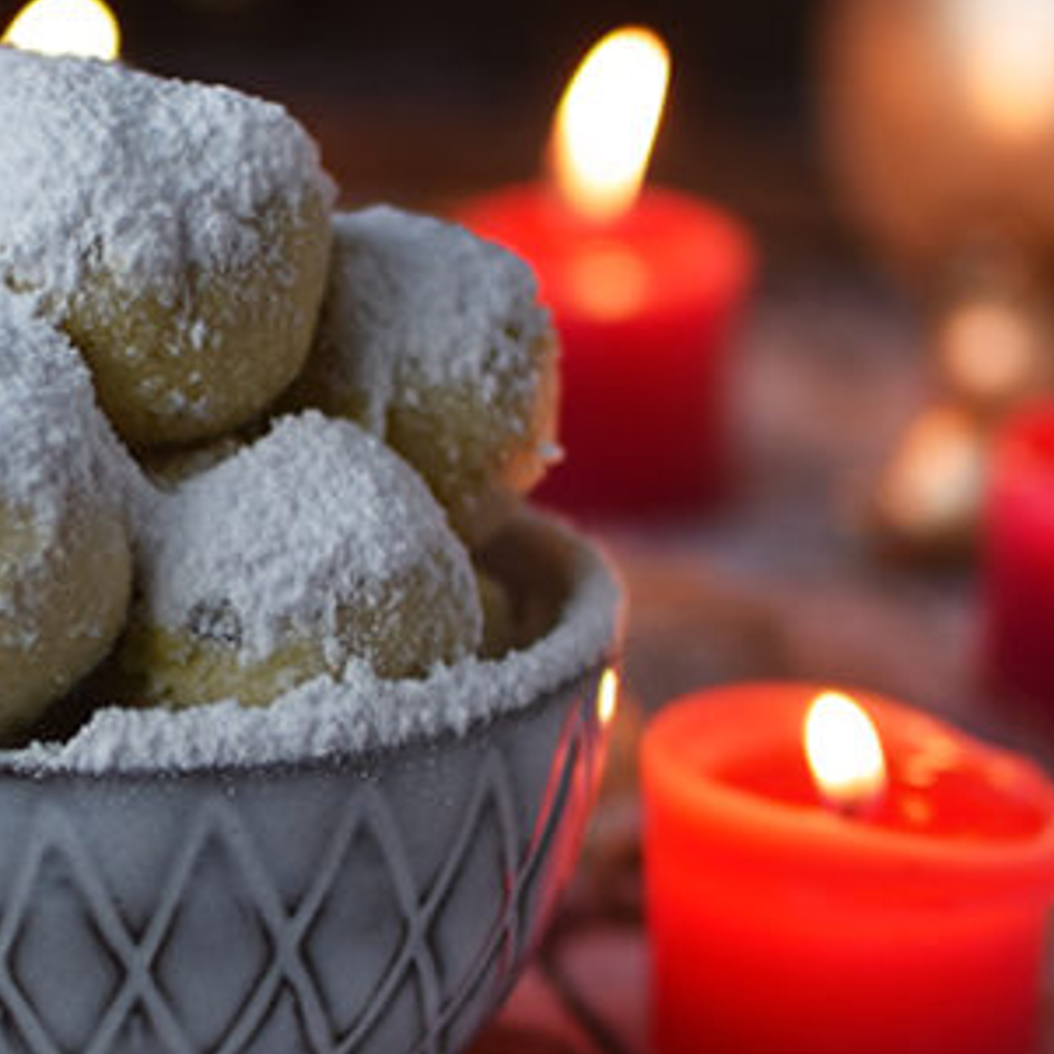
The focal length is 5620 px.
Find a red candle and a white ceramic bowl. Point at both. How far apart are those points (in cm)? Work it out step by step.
Red candle: at (628, 295), depth: about 75.1 cm
White ceramic bowl: at (110, 912), depth: about 48.7 cm
Offset in the image plane: about 9.7 cm
Depth offset = 75.1 - 48.7 = 26.4 cm
Distance = sqrt(offset in the image plane^2 + depth offset^2) = sqrt(9.7^2 + 26.4^2) = 28.1 cm
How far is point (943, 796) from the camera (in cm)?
55.9
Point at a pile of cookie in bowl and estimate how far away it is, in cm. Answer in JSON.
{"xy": [99, 646], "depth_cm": 48.5}
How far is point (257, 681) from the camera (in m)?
0.485
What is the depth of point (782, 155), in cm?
94.7
